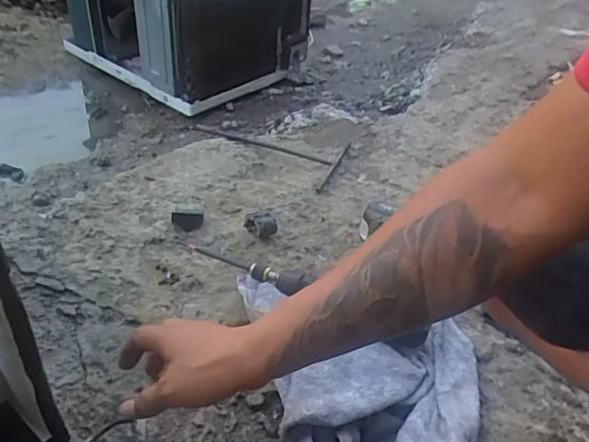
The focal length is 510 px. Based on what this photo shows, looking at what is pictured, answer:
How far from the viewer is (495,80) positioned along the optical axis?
4.314 feet

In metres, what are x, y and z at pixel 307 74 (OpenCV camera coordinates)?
(0.043, -0.495, 1.712)

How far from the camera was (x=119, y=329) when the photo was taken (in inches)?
25.05

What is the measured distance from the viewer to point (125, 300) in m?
0.673

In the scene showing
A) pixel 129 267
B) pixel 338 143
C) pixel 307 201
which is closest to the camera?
pixel 129 267

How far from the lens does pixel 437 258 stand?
1.175 feet

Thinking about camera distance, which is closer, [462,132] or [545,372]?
[545,372]

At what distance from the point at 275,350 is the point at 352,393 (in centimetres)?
20.1

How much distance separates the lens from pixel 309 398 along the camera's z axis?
543 mm

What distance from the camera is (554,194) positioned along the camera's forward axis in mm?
320

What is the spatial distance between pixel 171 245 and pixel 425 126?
2.081 ft

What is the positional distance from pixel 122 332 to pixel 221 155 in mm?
421

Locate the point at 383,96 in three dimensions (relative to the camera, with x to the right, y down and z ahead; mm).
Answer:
(267, -371, 1516)

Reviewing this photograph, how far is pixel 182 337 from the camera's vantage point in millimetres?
428

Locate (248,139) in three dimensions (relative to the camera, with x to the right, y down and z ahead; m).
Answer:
(-0.090, -0.161, 1.006)

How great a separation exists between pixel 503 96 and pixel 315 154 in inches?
22.58

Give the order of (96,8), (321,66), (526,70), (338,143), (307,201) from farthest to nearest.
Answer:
(321,66)
(96,8)
(526,70)
(338,143)
(307,201)

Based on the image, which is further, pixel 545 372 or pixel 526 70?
pixel 526 70

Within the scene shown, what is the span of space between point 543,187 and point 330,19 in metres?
1.998

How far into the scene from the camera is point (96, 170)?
1.253 meters

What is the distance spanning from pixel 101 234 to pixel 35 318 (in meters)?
0.161

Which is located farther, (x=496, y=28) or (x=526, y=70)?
(x=496, y=28)

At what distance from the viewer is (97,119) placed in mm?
1492
